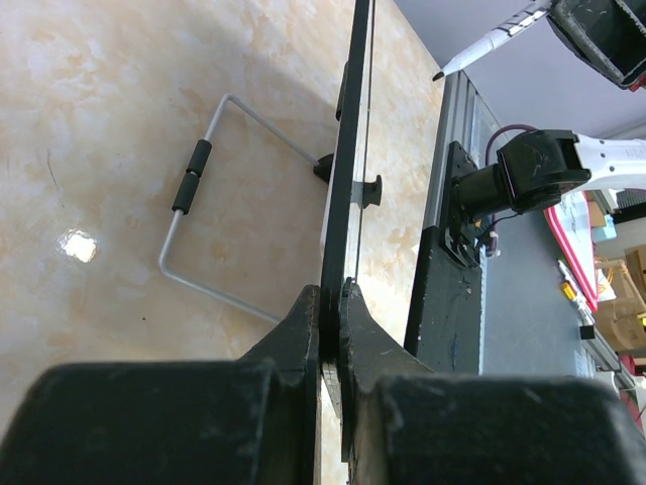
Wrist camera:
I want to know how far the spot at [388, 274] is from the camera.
0.394 m.
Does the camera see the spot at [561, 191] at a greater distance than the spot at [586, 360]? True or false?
False.
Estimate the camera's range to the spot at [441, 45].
0.686 m.
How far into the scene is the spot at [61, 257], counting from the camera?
0.200 m.
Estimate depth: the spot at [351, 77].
0.129 m.
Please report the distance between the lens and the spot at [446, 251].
0.479 m.
